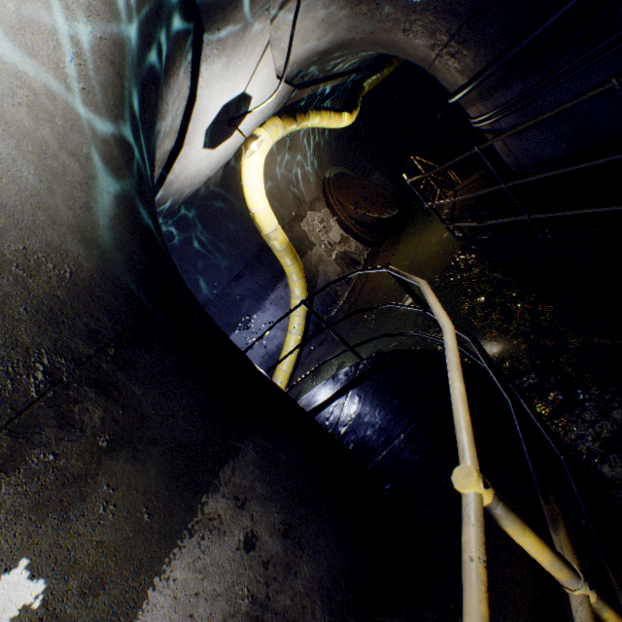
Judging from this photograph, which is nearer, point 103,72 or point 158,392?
point 158,392

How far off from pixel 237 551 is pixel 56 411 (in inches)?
44.1

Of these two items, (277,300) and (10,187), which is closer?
(10,187)

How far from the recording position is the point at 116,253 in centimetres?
179

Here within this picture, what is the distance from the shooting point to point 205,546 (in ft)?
5.04

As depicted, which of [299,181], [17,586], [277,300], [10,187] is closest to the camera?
[17,586]

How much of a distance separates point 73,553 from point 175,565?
1.41 feet

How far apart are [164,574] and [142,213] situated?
211 centimetres

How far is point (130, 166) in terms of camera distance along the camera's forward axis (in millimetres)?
2158

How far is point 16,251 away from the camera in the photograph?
1.34 meters

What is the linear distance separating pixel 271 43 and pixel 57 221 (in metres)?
4.03

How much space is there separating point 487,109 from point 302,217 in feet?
16.9

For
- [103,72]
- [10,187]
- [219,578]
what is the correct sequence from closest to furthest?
1. [10,187]
2. [219,578]
3. [103,72]

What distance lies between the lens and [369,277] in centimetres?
933

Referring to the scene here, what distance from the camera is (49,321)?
1.40 meters

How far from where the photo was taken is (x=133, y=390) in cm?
160

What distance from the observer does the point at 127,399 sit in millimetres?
1565

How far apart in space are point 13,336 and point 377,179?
45.0 feet

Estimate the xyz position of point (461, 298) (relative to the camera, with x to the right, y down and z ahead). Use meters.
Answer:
(2.73, -0.22, 5.66)

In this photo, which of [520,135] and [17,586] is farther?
[520,135]

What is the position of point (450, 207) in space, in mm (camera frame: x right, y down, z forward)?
(2952, -2191, 6582)

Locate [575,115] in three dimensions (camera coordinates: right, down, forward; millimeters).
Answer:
(3055, -2259, 3588)

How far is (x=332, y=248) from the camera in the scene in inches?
364
